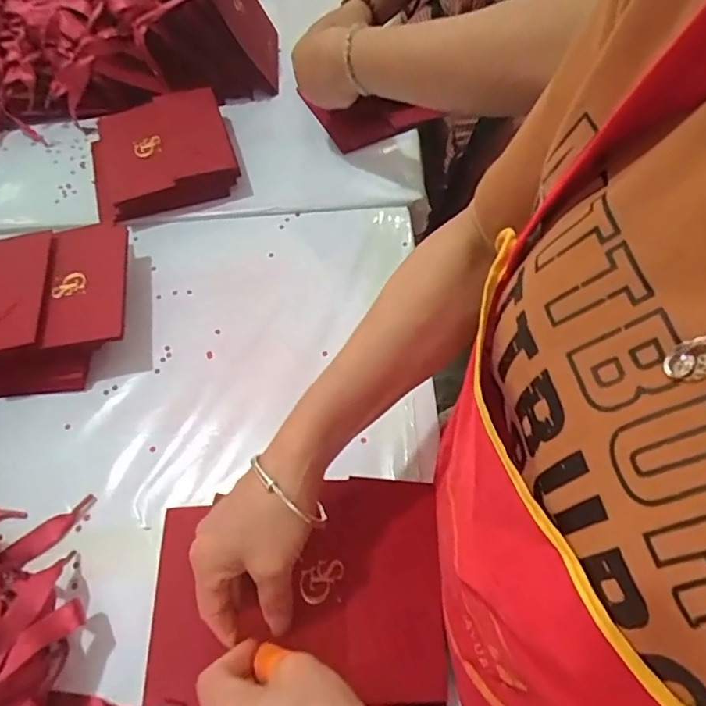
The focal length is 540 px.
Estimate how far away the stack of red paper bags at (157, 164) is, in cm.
61.8
